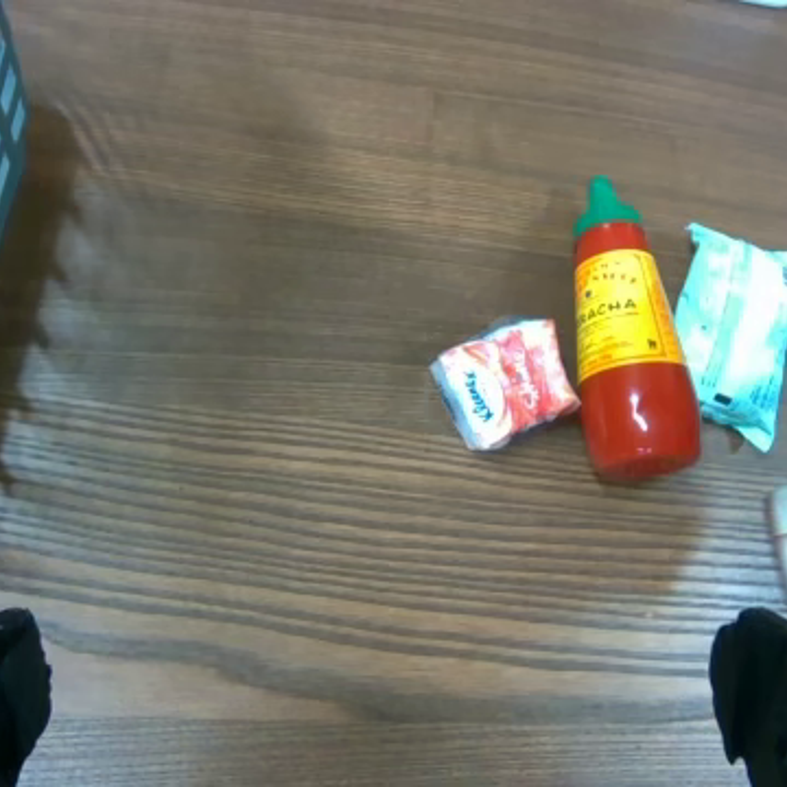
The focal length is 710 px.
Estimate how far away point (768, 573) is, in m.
0.412
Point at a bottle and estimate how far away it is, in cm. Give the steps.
Pixel: (635, 374)
Edges: (577, 335), (672, 319)
Span in pixels = √((672 - 577)² + (335 - 319)²) = 96 px
True span ≈ 5.0 cm
Distance from the camera = focal length · true span / span in pixels = 710 · 5.0 / 96 = 37.0 cm
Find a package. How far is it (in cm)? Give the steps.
Pixel: (503, 381)
Edges: (448, 410), (558, 356)
Span in pixels = √((558 - 448)² + (410 - 356)²) = 123 px
True span ≈ 6.6 cm
Distance from the camera = focal length · true span / span in pixels = 710 · 6.6 / 123 = 38.1 cm
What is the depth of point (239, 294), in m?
0.392
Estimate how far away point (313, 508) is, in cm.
37.2
